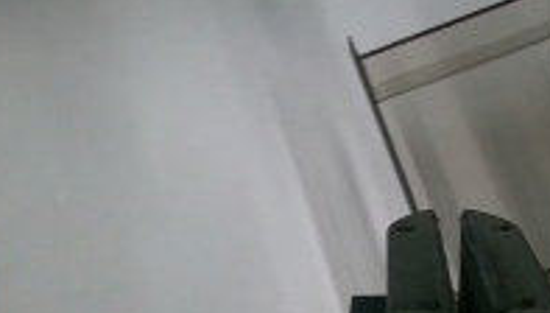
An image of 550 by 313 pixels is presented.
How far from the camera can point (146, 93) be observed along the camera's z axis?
250 millimetres

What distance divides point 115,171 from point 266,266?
68 millimetres

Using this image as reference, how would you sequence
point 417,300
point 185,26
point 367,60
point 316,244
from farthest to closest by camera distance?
point 185,26 → point 367,60 → point 316,244 → point 417,300

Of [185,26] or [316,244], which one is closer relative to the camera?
[316,244]

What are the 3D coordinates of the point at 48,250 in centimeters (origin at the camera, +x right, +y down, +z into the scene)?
(-7.8, 3.4, 23.2)

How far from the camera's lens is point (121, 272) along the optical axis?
0.223 meters

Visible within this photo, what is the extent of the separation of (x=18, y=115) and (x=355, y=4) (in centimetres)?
13.7

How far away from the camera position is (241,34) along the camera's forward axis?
0.252m

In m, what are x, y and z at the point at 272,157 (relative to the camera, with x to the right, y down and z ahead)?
(0.000, 0.001, 0.228)

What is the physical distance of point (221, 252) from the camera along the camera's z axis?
0.714 ft

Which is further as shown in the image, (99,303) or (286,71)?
(286,71)

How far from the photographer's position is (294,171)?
224 mm

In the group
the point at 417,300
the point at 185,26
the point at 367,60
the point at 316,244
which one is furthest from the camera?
the point at 185,26

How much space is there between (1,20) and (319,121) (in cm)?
13.9

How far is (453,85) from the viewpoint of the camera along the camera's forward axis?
22.5cm

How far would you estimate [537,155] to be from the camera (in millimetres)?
207

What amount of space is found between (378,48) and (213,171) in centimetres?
7.8

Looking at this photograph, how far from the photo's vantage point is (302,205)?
0.218 m

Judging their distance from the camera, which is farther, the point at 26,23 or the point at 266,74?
the point at 26,23

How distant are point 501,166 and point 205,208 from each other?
0.107 m

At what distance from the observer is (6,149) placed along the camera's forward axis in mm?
253

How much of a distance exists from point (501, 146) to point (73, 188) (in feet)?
0.514

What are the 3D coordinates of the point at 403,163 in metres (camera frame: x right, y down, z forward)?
(0.047, 0.002, 0.216)
